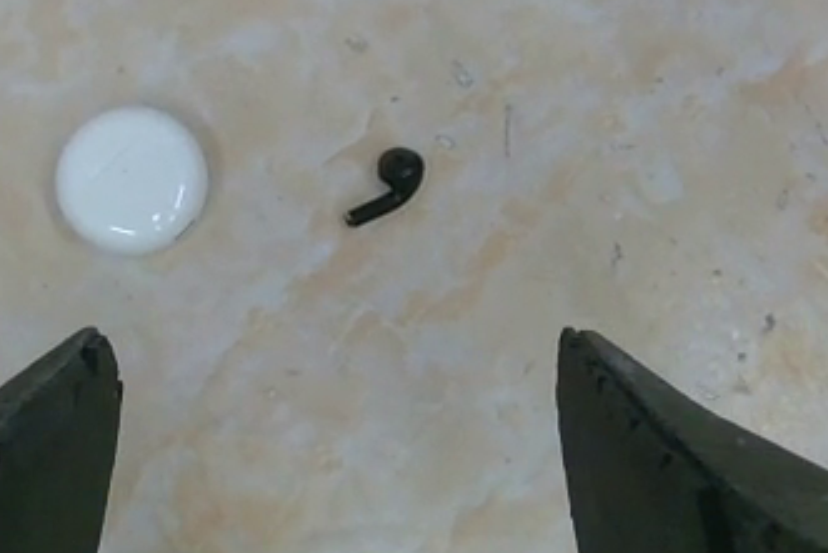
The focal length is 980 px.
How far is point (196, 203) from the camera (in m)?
0.318
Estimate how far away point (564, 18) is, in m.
0.344
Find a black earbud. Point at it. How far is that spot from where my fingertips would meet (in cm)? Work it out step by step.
Where the fingertips would meet: at (341, 357), depth ≈ 14.9 cm
Black earbud: at (398, 166), depth ≈ 32.5 cm
Ahead = object depth - fingertip depth = 32.5 - 14.9 = 17.6 cm
Right of the fingertips ≈ 2.0 cm
Down from the fingertips ≈ -4.1 cm
Total distance = √(ahead² + right² + down²) = √(17.6² + 2.0² + (-4.1)²) = 18.2 cm
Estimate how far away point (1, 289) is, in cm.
32.6
